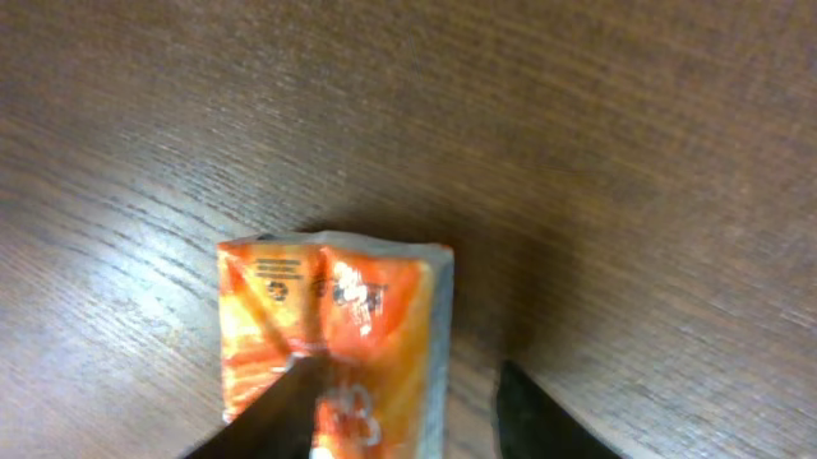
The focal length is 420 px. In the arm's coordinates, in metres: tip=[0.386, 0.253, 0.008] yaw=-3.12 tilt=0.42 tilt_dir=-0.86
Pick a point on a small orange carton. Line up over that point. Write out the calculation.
Small orange carton: pixel (340, 306)
Spot straight below the gripper: (403, 379)
Gap right in the picture ≈ -0.011 m
Gap up in the picture ≈ 0.019 m
Picture right, in the arm's axes = (cos(yaw), sin(yaw)) = (cos(-3.12), sin(-3.12)) = (-1.000, -0.022)
Picture up, in the arm's axes = (-sin(yaw), cos(yaw)) = (0.022, -1.000)
Move = gap right × picture right + gap up × picture up = -0.011 × (-1.000, -0.022) + 0.019 × (0.022, -1.000) = (0.011, -0.019) m
Target = tip + move = (0.386, 0.253) + (0.011, -0.019) = (0.397, 0.234) m
Length of the move = √(0.011² + (-0.019)²) = 0.022 m
Already lined up (within 0.02 m)? 0.022 ≥ 0.02, so no
